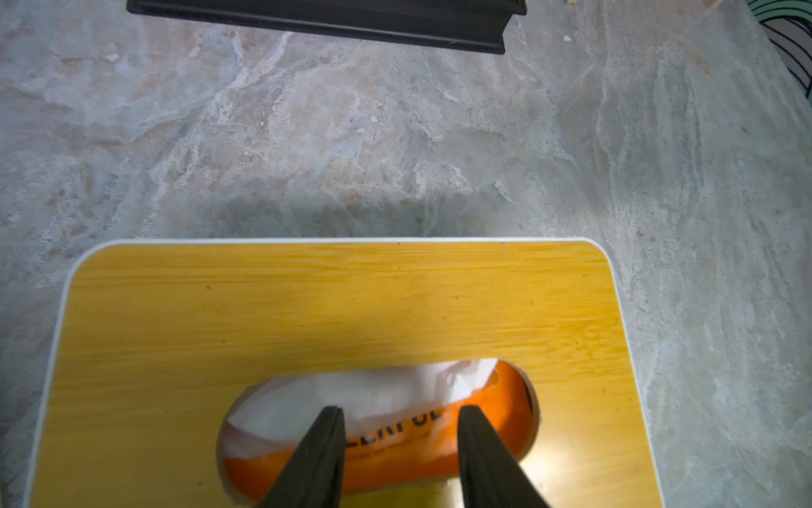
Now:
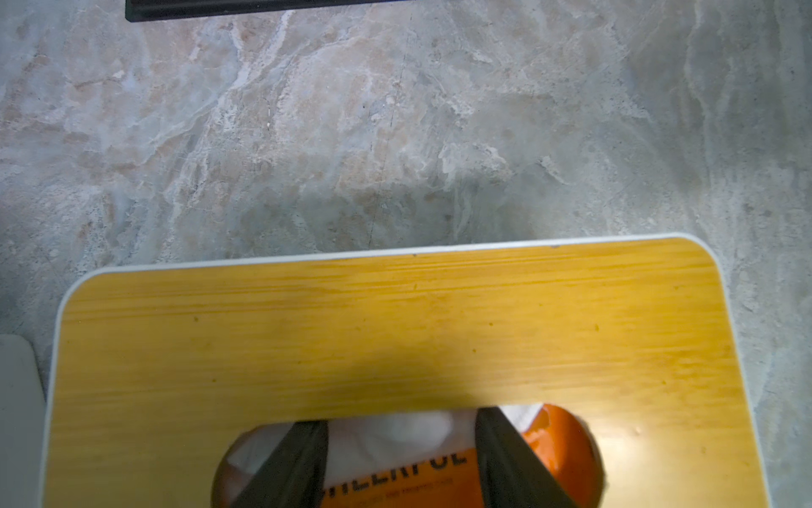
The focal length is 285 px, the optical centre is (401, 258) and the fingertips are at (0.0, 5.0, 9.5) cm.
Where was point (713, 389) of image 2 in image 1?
[608, 347]
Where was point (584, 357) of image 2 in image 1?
[523, 324]
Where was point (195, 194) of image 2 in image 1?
[183, 176]
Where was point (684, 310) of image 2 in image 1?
[589, 292]
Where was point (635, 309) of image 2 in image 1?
[557, 290]
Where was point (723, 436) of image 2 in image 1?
[615, 380]
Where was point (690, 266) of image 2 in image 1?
[592, 261]
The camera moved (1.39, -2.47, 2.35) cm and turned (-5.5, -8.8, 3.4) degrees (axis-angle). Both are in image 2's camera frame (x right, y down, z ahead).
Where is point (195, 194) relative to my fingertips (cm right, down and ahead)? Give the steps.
Same point in image 1: (183, 176)
Lens distortion: small
With the camera's turn undone = (183, 176) rotated by (5.5, 8.8, -3.4) degrees = (236, 166)
Shift in x = 236 − 195 = 41 px
Pixels from centre = 236 − 401 = -165 px
Depth = (focal length × move right − pixels from centre × move ahead) / shift = (285 × 1.39 − (-165) × 2.35) / 41 = (396.15 − (-387.75)) / 41 = 783.9 / 41 = 19.1 cm
Right of the camera ≈ -13.8 cm
Down from the camera ≈ -4.1 cm
From the fingertips = (right, down, depth) − fingertips = (-13.8, -4.1, 19.1) − (0.0, 5.0, 9.5) = (-13.8, -9.1, 9.6) cm
Between the fingers? no
